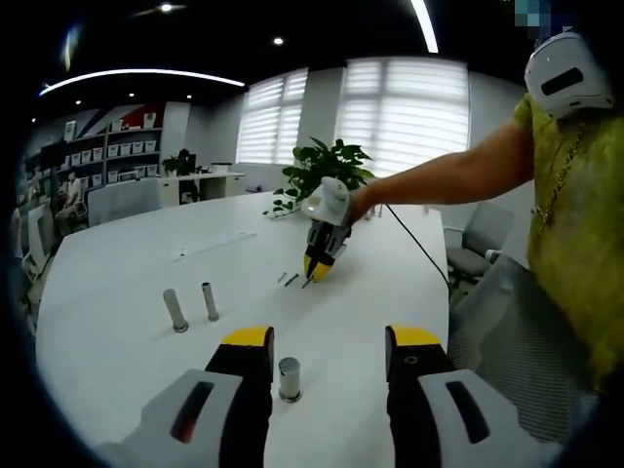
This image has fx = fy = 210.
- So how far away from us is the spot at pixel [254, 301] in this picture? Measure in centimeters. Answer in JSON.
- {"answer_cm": 32.8}
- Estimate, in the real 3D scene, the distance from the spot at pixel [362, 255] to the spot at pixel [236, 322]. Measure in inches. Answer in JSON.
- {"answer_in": 15.3}
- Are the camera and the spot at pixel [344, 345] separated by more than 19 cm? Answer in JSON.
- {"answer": true}
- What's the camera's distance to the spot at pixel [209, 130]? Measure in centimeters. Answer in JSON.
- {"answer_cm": 427.7}
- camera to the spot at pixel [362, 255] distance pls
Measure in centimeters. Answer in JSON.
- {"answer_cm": 57.2}
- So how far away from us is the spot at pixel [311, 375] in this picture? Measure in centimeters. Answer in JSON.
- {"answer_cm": 20.8}
